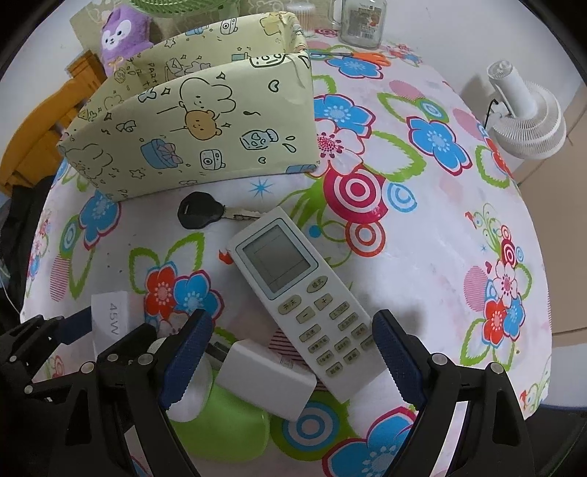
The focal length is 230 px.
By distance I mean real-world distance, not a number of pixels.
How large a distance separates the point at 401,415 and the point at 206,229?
0.196 m

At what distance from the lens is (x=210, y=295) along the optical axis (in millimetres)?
145

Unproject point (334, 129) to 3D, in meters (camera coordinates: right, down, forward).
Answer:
(0.040, -0.113, 0.187)

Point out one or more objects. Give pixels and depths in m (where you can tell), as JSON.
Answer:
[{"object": "tablecloth", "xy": [440, 239], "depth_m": 0.149}, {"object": "white ribbed fan", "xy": [525, 117]}, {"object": "black-headed key", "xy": [202, 212], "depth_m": 0.160}, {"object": "glossy green case", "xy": [228, 426], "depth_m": 0.107}, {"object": "long white remote", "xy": [297, 290], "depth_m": 0.125}, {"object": "paper-covered box", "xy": [206, 125], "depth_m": 0.110}]

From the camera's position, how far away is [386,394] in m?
0.117

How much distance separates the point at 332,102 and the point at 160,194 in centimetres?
19.6

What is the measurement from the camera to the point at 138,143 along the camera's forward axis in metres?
0.110

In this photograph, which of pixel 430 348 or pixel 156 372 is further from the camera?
pixel 430 348

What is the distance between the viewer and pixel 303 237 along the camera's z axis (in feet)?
0.443

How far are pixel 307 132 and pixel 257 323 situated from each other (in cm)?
12.3

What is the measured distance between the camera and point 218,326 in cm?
13.8

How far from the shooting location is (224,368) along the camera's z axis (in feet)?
0.315

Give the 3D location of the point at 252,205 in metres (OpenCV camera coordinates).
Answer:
(-0.029, -0.034, 0.165)

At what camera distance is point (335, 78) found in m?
0.221

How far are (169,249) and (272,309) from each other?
0.097m

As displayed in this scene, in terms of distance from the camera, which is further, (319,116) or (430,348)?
(319,116)

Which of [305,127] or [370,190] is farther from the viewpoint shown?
[370,190]

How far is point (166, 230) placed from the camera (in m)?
0.163
